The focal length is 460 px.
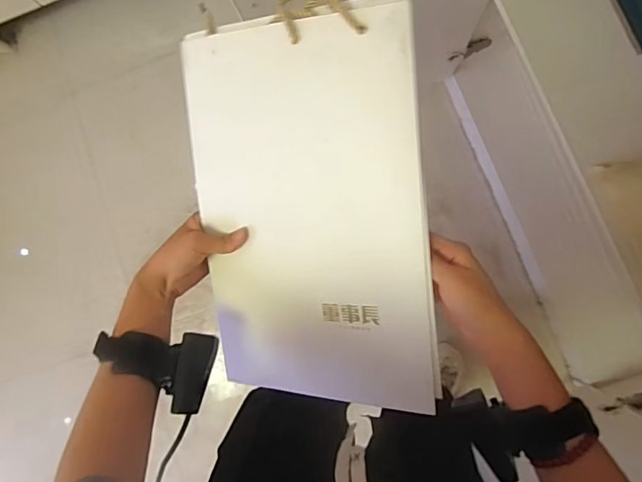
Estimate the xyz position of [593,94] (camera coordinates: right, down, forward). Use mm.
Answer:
(449, -244, 753)

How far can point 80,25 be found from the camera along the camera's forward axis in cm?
141.6

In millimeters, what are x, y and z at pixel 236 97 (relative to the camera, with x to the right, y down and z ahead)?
(-81, -137, 424)

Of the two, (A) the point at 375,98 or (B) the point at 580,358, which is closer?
(A) the point at 375,98

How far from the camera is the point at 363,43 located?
37.3 centimetres

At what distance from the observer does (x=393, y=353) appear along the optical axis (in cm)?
43.3

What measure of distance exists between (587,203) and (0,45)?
5.628 feet

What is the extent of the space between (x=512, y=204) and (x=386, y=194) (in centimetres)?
98.2

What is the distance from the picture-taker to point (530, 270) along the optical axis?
1.31 m

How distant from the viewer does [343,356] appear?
0.45m

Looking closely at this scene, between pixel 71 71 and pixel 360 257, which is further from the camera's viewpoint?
pixel 71 71

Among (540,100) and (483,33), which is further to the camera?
(483,33)

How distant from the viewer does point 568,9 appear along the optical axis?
2.384 ft

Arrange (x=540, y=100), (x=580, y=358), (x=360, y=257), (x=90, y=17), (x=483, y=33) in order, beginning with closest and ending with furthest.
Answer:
(x=360, y=257), (x=540, y=100), (x=483, y=33), (x=580, y=358), (x=90, y=17)

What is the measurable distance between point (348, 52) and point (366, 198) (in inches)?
5.02

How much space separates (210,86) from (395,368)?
0.31 m

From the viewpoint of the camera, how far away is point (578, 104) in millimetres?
775

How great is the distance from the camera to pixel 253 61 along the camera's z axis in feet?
1.34

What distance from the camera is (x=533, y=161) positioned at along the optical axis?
1.17 metres

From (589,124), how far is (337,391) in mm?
640

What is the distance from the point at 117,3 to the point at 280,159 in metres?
1.31

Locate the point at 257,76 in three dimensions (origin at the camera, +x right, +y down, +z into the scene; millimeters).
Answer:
(-59, -153, 412)

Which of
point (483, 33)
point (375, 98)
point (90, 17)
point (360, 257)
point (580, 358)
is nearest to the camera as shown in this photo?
point (375, 98)
